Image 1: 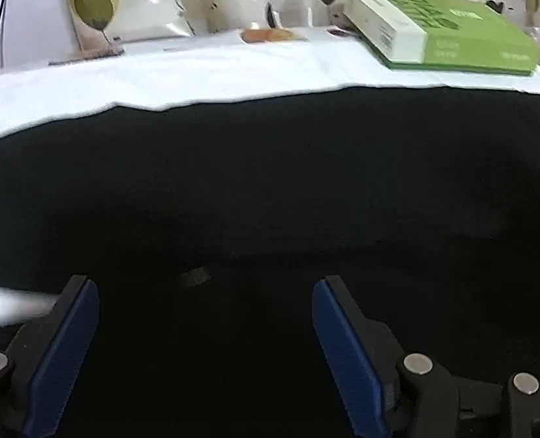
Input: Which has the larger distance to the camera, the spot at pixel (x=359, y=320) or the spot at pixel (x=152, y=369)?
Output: spot at pixel (x=152, y=369)
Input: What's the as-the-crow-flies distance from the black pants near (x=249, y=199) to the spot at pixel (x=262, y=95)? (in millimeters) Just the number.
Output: 132
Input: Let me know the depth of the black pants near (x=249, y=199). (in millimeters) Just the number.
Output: 242
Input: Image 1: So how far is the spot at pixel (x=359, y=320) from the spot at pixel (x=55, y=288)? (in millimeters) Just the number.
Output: 168
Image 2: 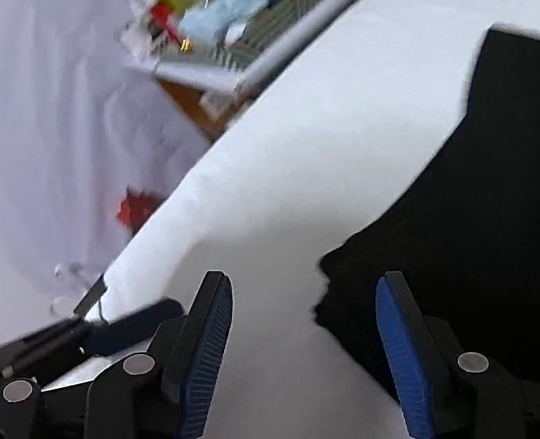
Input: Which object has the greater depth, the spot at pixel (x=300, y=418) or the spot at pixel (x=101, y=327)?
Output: spot at pixel (x=101, y=327)
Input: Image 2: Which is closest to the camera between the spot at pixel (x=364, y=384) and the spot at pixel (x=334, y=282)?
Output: spot at pixel (x=364, y=384)
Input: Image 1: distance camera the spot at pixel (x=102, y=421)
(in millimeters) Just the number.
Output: 154
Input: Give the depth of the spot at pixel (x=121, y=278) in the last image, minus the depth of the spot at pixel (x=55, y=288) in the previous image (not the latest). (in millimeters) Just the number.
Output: 137
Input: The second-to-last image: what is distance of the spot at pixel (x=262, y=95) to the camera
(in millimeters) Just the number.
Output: 336
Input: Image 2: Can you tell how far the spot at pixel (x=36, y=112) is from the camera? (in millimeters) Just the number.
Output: 970
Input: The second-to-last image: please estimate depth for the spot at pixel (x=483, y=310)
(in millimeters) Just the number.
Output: 204
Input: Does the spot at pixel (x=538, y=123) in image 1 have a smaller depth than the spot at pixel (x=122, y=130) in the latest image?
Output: yes
